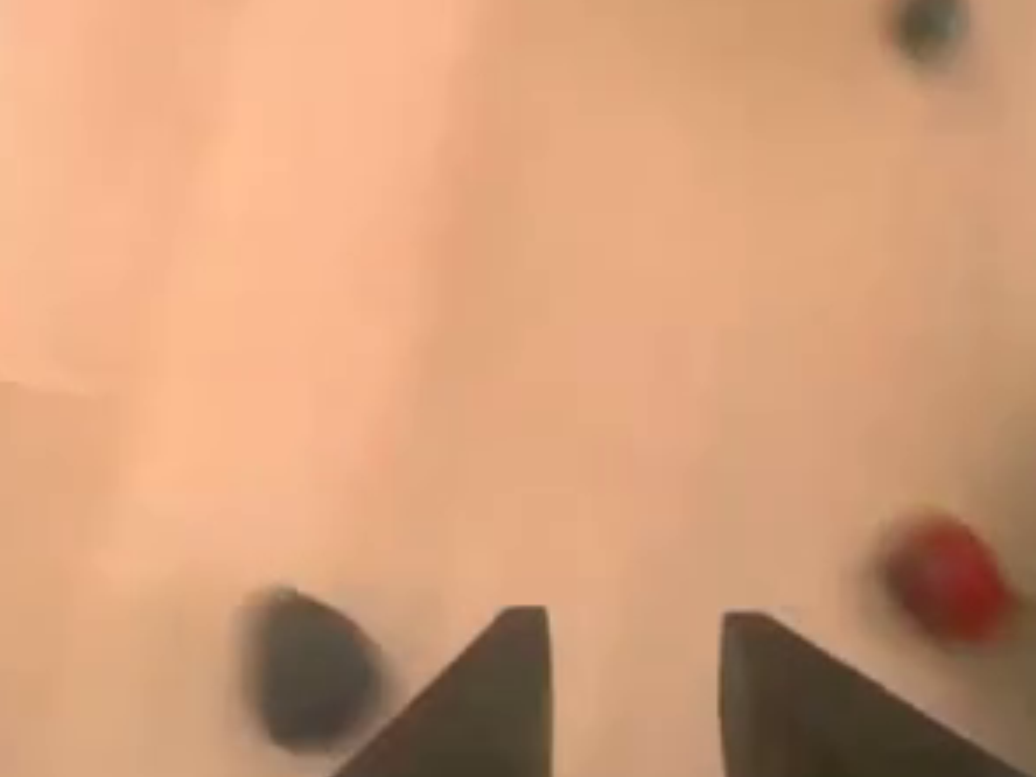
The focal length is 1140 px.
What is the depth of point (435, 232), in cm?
22.5
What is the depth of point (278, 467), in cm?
21.1
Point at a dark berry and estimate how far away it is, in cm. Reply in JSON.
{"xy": [309, 663], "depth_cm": 19.8}
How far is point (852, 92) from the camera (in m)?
0.243
